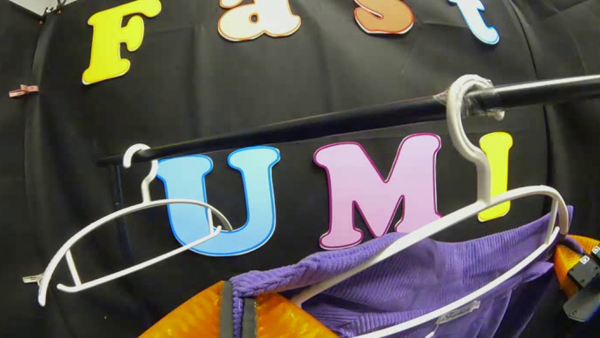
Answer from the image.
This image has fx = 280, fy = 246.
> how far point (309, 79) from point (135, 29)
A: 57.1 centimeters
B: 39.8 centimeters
A
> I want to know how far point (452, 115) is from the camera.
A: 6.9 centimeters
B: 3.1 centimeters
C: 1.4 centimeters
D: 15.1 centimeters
D
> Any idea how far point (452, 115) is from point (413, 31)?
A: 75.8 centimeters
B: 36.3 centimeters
A
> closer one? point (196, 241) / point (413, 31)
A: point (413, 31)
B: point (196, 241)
B
